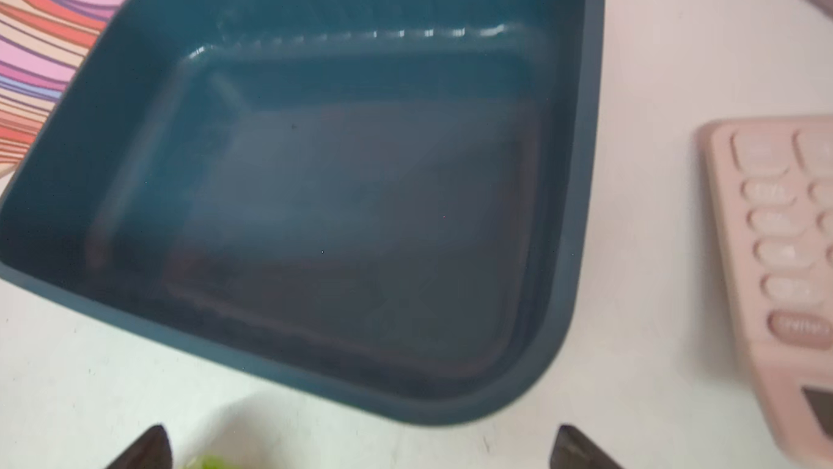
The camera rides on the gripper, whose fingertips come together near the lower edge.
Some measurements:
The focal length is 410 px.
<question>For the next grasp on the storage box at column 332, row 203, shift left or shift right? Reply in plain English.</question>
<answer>Left, judging by the image.</answer>
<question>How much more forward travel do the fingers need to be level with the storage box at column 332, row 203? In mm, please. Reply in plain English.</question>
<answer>Roughly 183 mm ahead of the tips.</answer>
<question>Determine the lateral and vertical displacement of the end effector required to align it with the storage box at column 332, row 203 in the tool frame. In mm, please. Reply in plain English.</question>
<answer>It's 20 mm left and 27 mm down.</answer>
